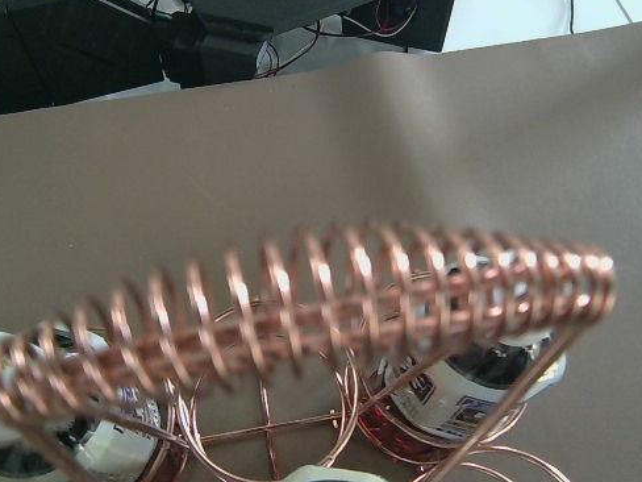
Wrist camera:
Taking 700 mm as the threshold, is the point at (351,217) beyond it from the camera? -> nope
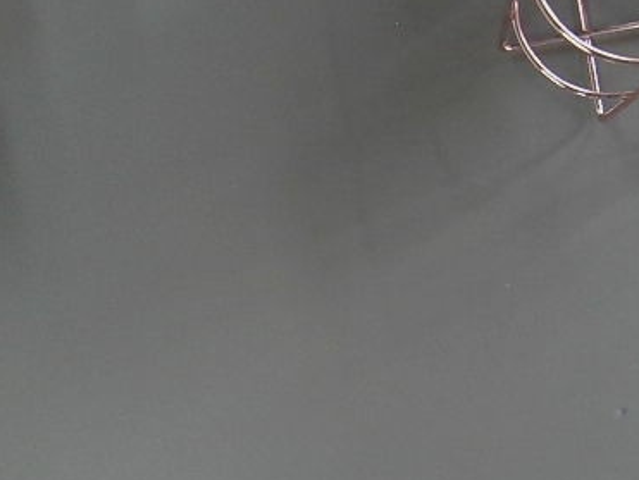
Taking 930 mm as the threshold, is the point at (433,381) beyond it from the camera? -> nope
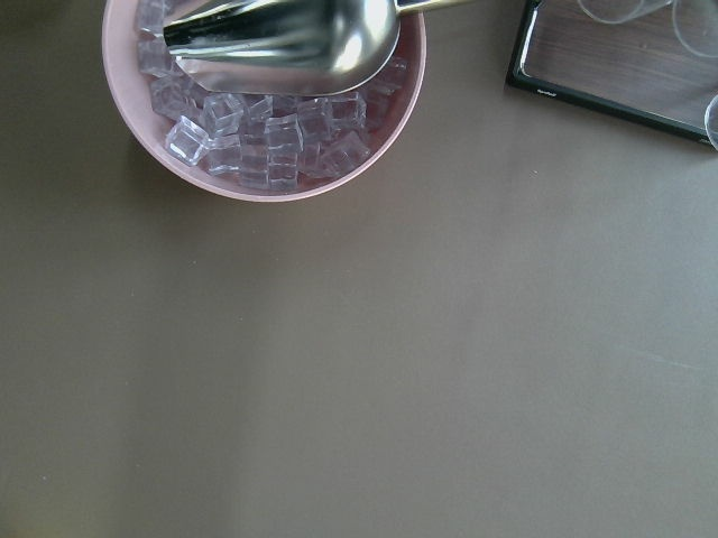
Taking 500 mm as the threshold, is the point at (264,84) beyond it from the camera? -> nope
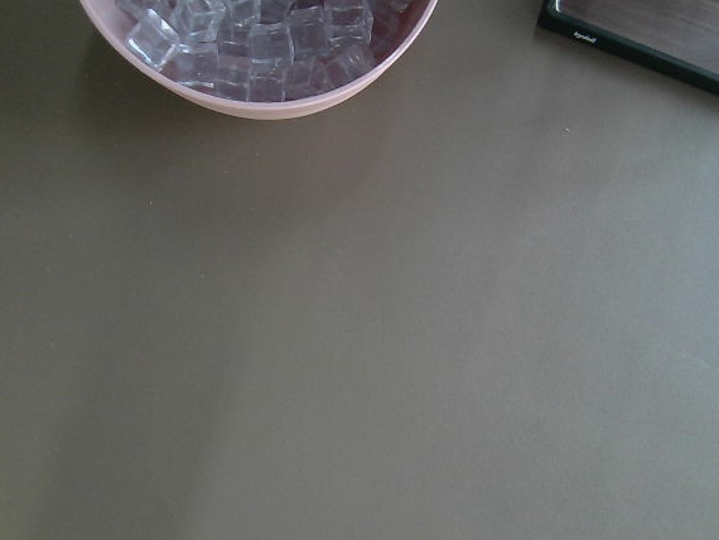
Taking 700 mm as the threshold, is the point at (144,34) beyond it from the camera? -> nope
